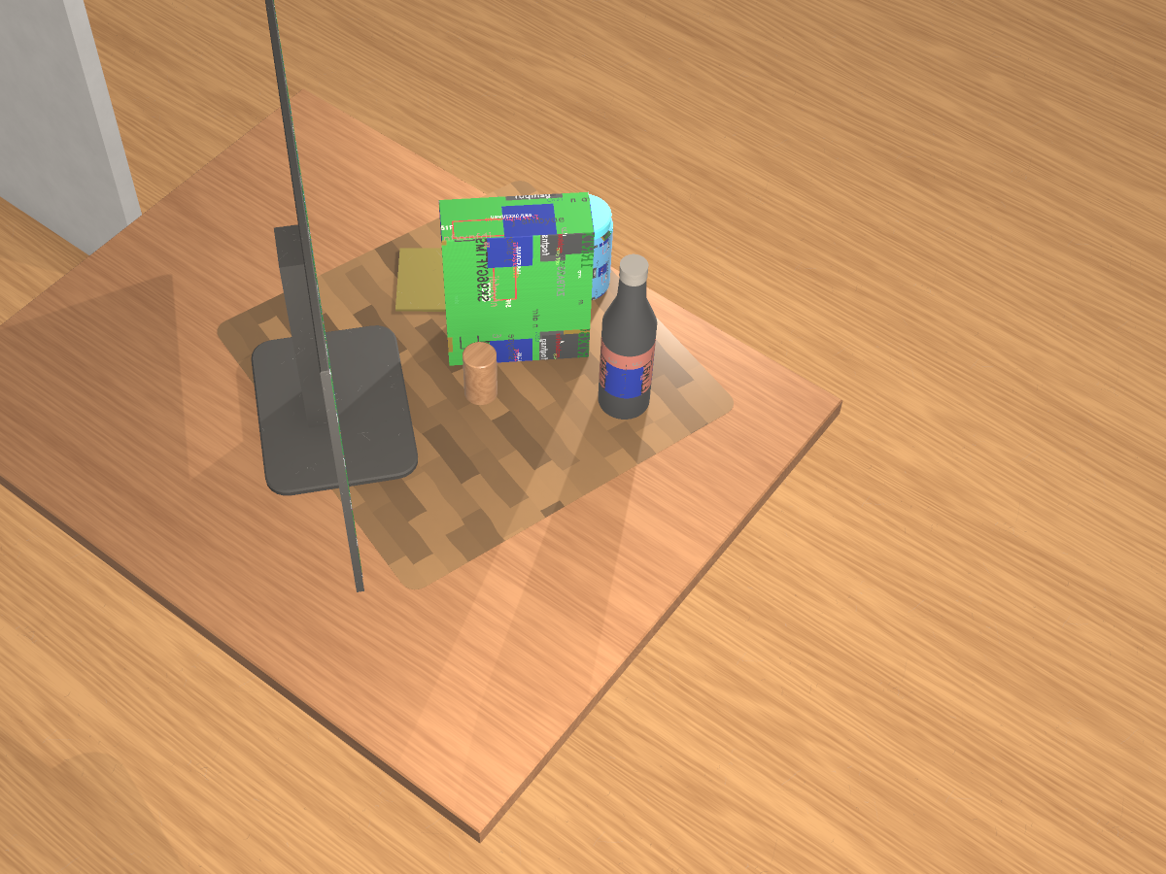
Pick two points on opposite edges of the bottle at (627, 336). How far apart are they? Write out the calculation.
True span ≈ 5.8 cm
Endpoints: (602, 335), (655, 338)
Span in pixels = sqrt((655 - 602)^2 + (338 - 335)^2) = 53 px
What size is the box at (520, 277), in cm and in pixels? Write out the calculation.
True span ≈ 16.3 cm
Endpoints: (444, 282), (592, 273)
Span in pixels = sqrt((592 - 444)^2 + (282 - 273)^2) = 148 px
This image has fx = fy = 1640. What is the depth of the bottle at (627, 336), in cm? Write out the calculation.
Distance = focal length * true span / span in pixels = 1640 * 5.8 / 53 = 179.5 cm
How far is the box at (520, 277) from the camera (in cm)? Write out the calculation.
Distance = focal length * true span / span in pixels = 1640 * 16.3 / 148 = 180.6 cm
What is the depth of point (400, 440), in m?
1.846
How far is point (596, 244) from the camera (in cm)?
190.2
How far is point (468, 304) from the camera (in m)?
1.837
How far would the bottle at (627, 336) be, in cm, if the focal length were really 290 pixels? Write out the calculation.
Distance = focal length * true span / span in pixels = 290 * 5.8 / 53 = 31.7 cm
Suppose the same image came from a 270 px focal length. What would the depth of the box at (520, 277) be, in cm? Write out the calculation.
Distance = focal length * true span / span in pixels = 270 * 16.3 / 148 = 29.7 cm
